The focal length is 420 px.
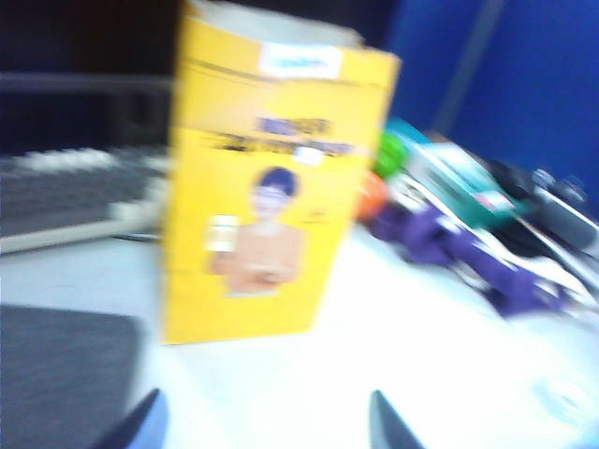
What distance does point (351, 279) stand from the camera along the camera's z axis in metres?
0.528

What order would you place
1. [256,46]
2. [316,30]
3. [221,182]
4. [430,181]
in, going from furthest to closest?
[430,181]
[316,30]
[221,182]
[256,46]

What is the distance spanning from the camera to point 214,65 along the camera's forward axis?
0.862ft

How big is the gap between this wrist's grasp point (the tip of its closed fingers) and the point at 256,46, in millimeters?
224

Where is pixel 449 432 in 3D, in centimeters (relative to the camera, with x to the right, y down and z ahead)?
(12.7, 18.5, 38.1)

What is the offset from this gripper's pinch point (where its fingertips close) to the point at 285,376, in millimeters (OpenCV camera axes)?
(-11, 102, 299)

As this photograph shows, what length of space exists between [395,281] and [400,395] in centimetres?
16.9

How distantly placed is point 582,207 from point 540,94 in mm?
268

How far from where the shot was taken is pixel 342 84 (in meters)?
0.296

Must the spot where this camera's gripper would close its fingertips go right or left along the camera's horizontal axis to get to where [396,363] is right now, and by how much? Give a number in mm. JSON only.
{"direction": "right", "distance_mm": 100}

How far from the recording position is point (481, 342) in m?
0.484

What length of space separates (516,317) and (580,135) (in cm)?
41.2

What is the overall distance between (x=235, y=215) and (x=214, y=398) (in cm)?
15.9

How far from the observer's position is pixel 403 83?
2.761 ft

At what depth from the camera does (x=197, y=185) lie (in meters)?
0.306

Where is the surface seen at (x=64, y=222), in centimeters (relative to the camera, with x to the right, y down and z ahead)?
(-25.9, -0.4, 45.6)

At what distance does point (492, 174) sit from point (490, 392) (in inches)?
12.86

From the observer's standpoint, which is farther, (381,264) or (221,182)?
(381,264)

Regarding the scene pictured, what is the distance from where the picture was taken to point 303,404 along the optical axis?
374 millimetres

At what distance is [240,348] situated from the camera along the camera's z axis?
0.409m

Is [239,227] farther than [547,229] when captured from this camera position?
No

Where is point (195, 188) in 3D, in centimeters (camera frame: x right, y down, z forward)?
(-8.1, -2.7, 30.7)

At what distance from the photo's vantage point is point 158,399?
90mm

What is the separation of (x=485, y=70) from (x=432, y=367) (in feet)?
2.218

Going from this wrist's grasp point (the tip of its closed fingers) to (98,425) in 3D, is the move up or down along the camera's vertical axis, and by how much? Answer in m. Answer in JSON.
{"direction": "down", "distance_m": 0.104}

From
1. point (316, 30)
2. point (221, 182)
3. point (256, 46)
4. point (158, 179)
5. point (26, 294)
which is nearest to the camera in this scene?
point (256, 46)

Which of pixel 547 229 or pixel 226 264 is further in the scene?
pixel 547 229
